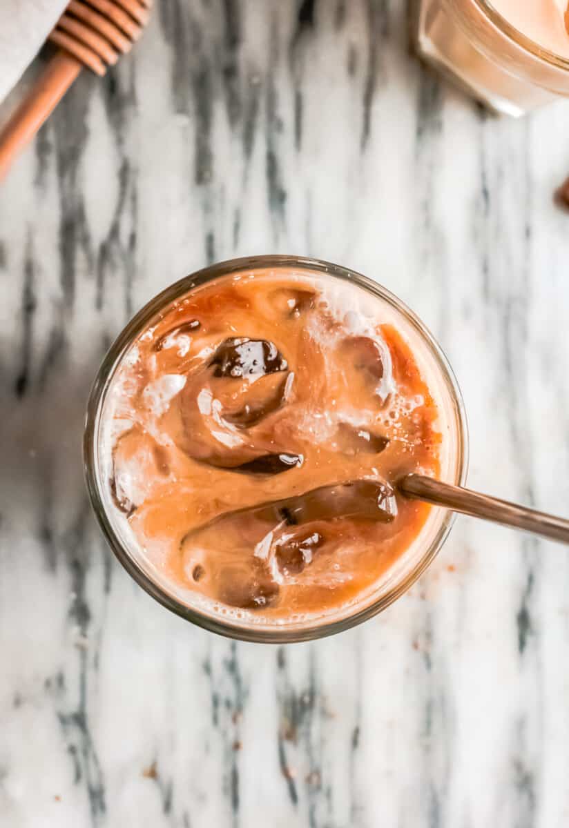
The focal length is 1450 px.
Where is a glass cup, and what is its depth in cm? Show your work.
Location: (402, 564)
Edges: (103, 530), (461, 398)
Size in pixels = √((461 - 103)² + (530 - 398)²) = 382 px
Physical size ≈ 8.5 cm
Distance from the camera = focal length × physical size / size in pixels = 1450 × 8.5 / 382 = 32.3 cm
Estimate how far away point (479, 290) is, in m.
0.367
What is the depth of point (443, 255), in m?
0.365
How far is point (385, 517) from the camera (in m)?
0.317
